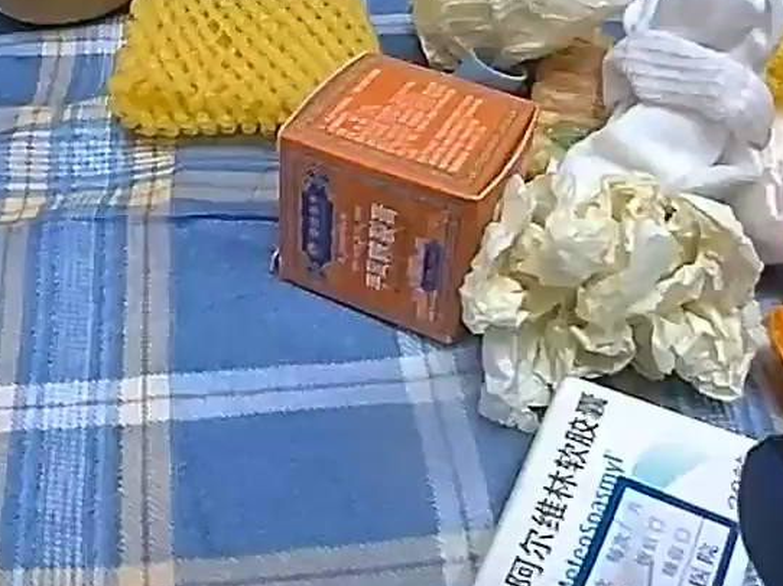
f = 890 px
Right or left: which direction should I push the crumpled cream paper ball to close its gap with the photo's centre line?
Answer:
left
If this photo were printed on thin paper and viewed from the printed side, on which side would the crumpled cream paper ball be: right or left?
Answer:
right
